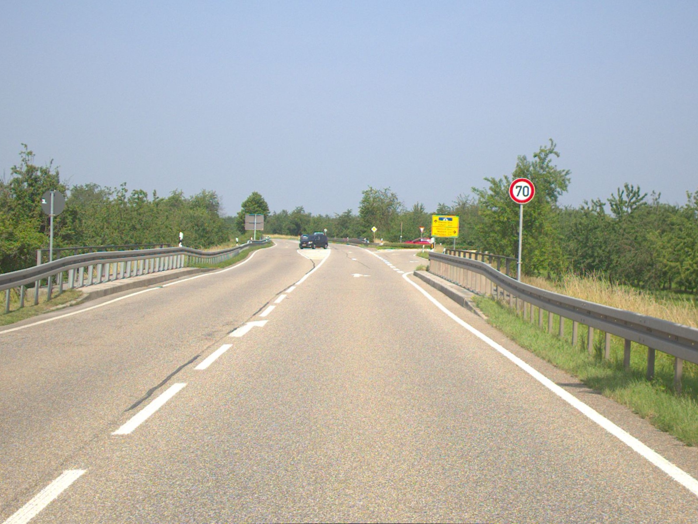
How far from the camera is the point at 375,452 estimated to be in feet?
35.1

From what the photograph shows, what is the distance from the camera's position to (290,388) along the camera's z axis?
15.3 meters

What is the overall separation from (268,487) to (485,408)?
4877mm

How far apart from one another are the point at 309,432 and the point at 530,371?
6.19m

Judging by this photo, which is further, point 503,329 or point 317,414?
point 503,329

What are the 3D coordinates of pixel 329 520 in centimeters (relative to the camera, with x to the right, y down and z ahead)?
(-11, 139, 811)

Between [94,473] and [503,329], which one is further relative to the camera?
[503,329]

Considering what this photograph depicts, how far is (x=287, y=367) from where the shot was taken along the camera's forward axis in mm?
17877

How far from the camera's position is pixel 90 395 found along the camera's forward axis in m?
14.4

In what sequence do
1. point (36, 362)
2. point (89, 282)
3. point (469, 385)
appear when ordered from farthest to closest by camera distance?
1. point (89, 282)
2. point (36, 362)
3. point (469, 385)

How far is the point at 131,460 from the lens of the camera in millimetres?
10231

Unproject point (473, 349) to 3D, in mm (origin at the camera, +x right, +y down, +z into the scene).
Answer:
(1730, 1200, 20764)

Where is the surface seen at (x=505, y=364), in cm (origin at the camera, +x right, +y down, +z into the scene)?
(193, 126, 1847)

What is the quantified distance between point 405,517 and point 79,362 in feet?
34.5

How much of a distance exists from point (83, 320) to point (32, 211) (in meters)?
39.9

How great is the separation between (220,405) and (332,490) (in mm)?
4711

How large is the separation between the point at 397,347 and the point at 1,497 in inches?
500

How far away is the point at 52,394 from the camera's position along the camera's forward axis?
14.4 meters

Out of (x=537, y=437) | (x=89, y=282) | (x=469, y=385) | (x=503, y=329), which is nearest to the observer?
(x=537, y=437)

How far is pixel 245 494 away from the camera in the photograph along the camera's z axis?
8954 millimetres

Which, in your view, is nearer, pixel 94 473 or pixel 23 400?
pixel 94 473

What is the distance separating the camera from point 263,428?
12.1 m

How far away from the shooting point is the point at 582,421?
12.6 m
